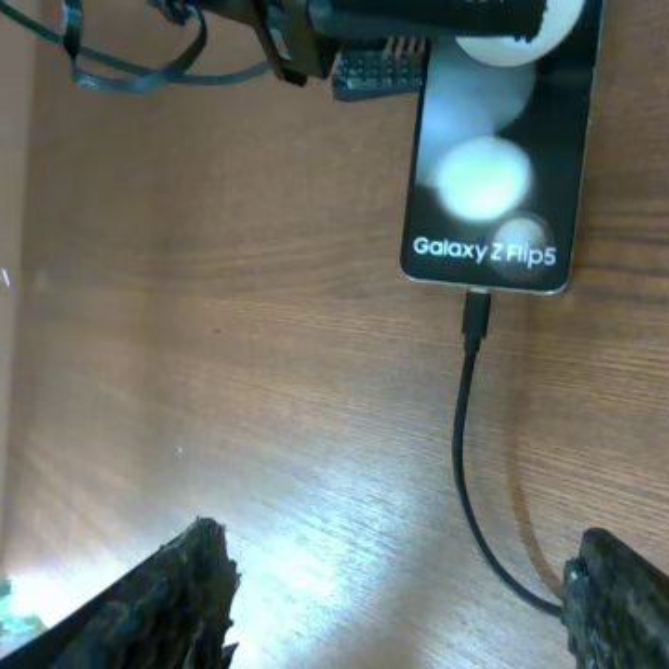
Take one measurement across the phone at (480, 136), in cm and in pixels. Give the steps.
Real size: about 6.9 cm
Edge pixels: (416, 128), (584, 149)
Size in the image = sqrt((584 - 416)^2 + (149 - 128)^2) = 169 px
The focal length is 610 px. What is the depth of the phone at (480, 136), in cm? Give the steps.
Distance = focal length * real size / size in the image = 610 * 6.9 / 169 = 24.9 cm
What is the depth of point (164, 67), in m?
0.488
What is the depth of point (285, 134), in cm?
38.4
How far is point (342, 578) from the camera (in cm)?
32.8
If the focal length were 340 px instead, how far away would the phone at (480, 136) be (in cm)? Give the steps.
Distance = focal length * real size / size in the image = 340 * 6.9 / 169 = 13.9 cm
